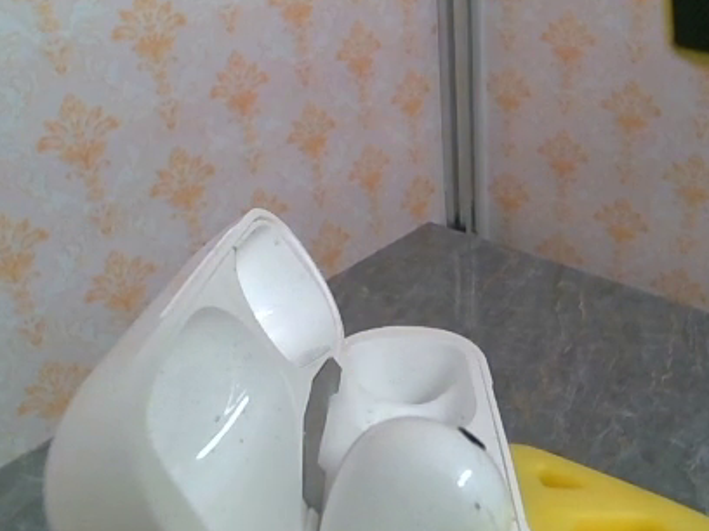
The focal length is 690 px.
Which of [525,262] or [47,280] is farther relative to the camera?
[525,262]

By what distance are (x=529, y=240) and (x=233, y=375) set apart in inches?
30.19

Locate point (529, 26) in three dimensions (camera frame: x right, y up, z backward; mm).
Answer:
(181, 247, -683)

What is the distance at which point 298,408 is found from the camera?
0.240ft

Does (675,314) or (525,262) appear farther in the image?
(525,262)

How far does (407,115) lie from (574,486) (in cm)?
69.2

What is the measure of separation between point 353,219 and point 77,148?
304mm

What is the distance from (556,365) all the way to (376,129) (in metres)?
0.31

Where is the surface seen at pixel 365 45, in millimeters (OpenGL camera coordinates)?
(12, 218, -668)

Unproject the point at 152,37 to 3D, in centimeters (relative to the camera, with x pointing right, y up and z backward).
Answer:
(-15.2, 17.2, -51.5)

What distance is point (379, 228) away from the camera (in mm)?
764

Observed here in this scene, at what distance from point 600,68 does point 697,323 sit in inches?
10.24

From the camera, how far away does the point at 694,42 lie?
0.13m

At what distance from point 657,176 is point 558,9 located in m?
0.19

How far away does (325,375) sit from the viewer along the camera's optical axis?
3.29 inches

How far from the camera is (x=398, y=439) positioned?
6.2cm

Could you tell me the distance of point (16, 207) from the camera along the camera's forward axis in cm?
48.6

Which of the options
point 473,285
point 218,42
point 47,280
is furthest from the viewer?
point 473,285

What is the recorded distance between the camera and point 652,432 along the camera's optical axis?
487mm

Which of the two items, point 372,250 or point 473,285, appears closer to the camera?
point 473,285

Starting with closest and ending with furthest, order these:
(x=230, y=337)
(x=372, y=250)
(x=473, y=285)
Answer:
(x=230, y=337) < (x=473, y=285) < (x=372, y=250)

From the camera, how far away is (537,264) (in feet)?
2.32

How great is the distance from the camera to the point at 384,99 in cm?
70.9
